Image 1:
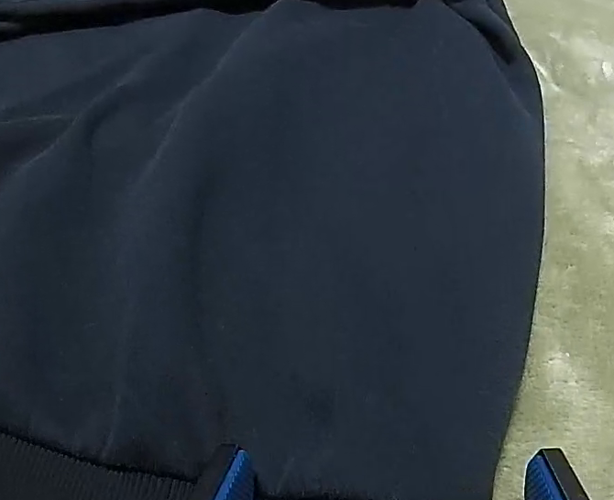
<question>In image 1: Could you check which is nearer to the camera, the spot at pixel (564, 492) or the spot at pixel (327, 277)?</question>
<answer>Should be the spot at pixel (564, 492).</answer>
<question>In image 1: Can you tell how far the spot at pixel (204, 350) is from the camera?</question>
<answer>It's 14.0 cm away.</answer>
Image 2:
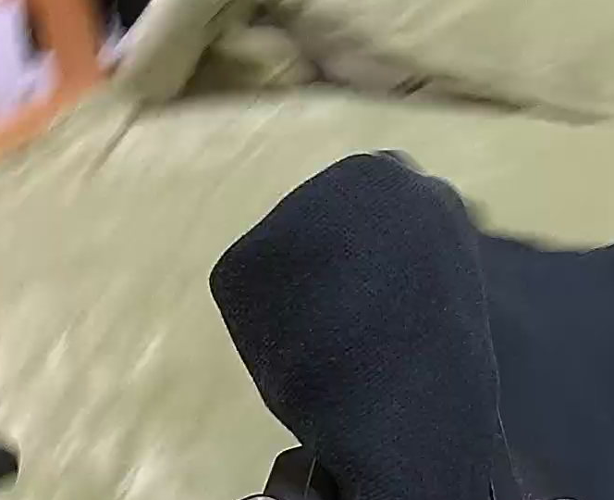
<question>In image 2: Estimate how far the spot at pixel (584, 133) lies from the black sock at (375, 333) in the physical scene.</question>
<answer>Roughly 52.6 cm.</answer>
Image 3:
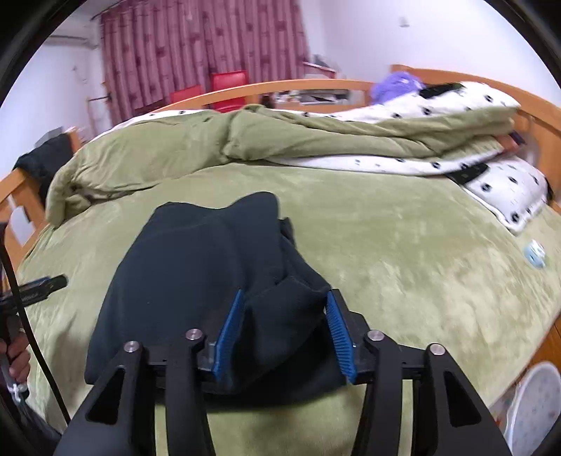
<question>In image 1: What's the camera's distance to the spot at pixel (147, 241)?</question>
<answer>15.9 cm or so.</answer>
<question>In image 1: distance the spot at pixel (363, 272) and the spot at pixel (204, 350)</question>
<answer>They're about 4.8 cm apart.</answer>
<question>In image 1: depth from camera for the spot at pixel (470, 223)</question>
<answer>Approximately 16.4 cm.</answer>
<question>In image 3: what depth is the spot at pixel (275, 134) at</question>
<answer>55.4 cm from the camera.</answer>
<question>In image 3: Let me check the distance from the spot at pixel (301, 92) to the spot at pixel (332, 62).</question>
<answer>About 51.6 cm, straight-line.</answer>
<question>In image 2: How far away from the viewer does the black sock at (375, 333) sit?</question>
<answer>That's 8.7 cm.</answer>
